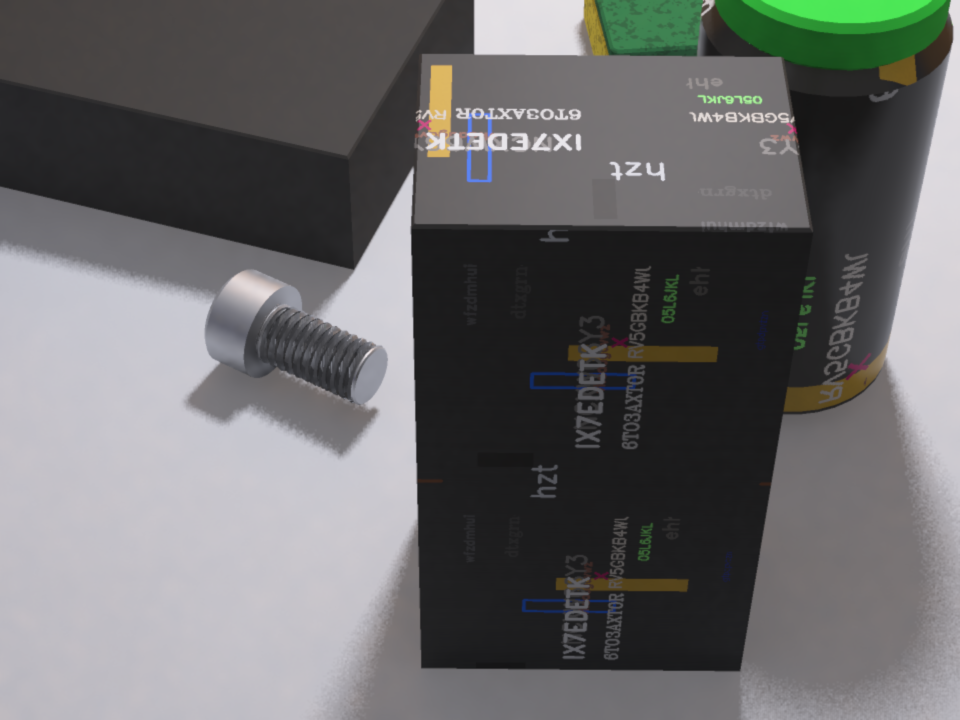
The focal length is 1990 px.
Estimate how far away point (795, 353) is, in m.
0.59
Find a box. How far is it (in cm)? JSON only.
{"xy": [599, 353], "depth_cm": 46.1}
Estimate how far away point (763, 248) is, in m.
0.44
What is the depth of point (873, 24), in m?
0.51
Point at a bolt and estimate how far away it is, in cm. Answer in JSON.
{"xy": [289, 339], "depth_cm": 60.8}
